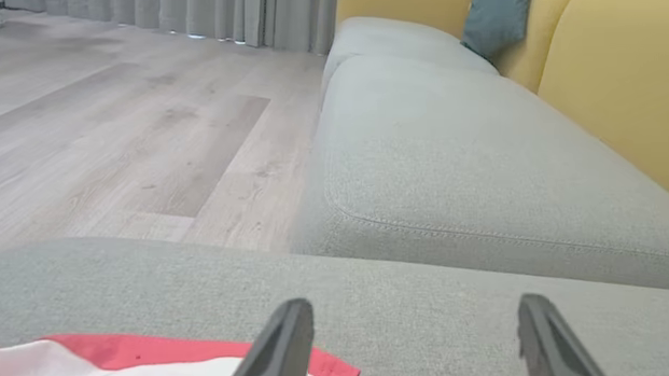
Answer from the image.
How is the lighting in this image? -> The scene is brightly and evenly lit, with soft light and no harsh shadows.
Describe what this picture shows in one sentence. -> A gripper's two dark fingers reach over a grey sofa with yellow backrests and a blue-grey cushion, with a red and white cloth in the lower left and a wood-look floor and grey curtains behind.
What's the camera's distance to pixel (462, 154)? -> 0.711 m
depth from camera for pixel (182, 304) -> 0.336 m
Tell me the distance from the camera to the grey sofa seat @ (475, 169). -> 0.668 m
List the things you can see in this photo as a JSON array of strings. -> ["grey sofa seats", "yellow sofa backrests", "blue-grey cushion", "red and white cloth", "wood-look floor", "grey curtains", "gripper fingers"]
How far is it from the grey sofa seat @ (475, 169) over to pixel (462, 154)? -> 0.049 m
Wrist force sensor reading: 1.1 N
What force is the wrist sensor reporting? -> 1.1 N
